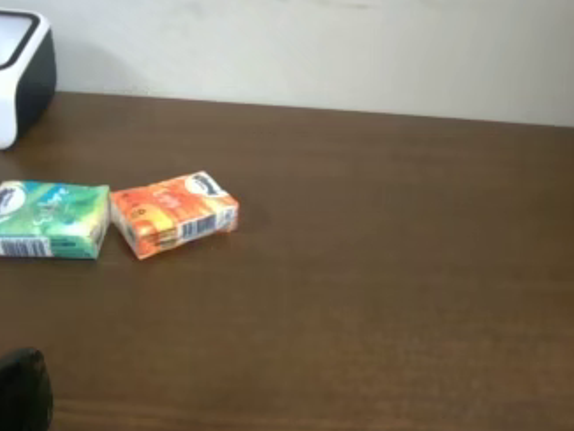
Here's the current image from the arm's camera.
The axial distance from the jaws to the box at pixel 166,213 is 0.27 m.
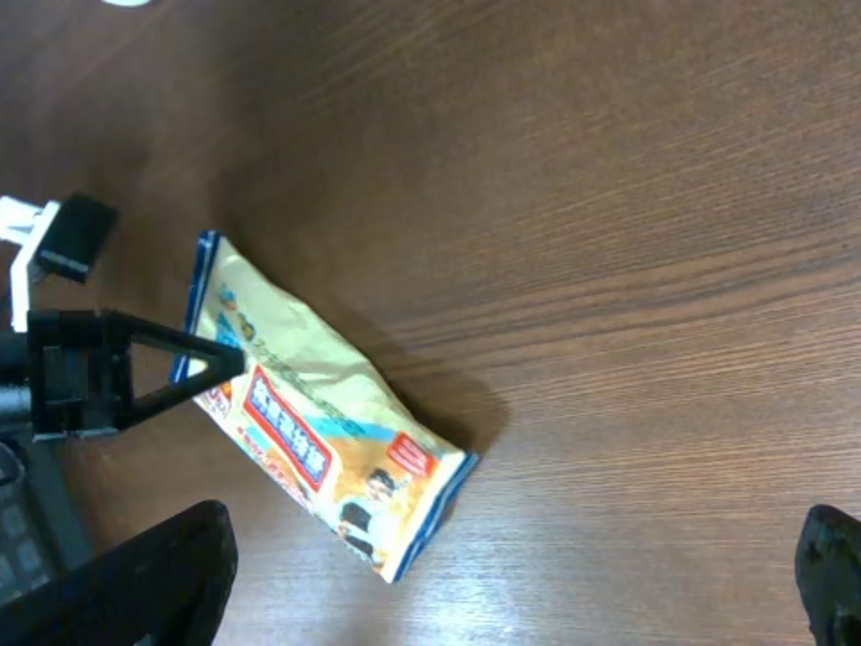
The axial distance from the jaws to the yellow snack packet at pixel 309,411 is 0.25 m.
